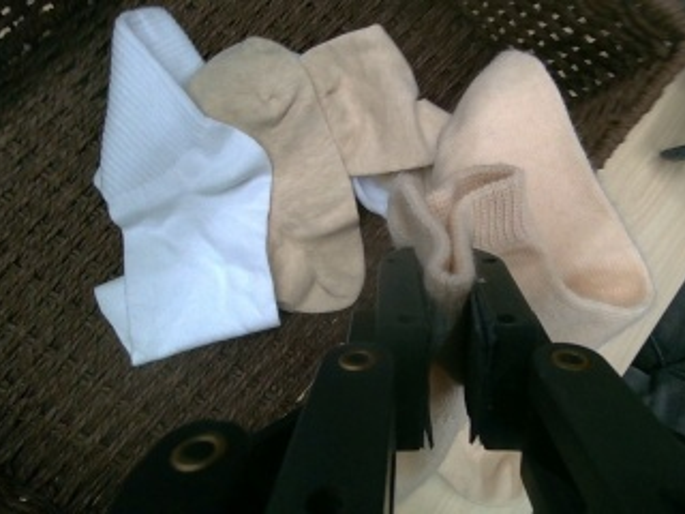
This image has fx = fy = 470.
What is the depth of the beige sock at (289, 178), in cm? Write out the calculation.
True size: about 15.6 cm
Endpoints: (233, 47), (344, 307)
Size in the image = sqrt((344 - 233)^2 + (307 - 47)^2) = 283 px
Distance from the camera = focal length * true size / size in the image = 470 * 15.6 / 283 = 25.9 cm
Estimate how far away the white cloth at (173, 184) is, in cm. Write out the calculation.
True size: about 8.7 cm
Endpoints: (98, 188), (269, 180)
Size in the image = sqrt((269 - 98)^2 + (188 - 180)^2) = 171 px
Distance from the camera = focal length * true size / size in the image = 470 * 8.7 / 171 = 23.9 cm
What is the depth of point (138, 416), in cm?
25.9
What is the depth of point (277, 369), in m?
0.276
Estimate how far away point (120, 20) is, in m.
0.237
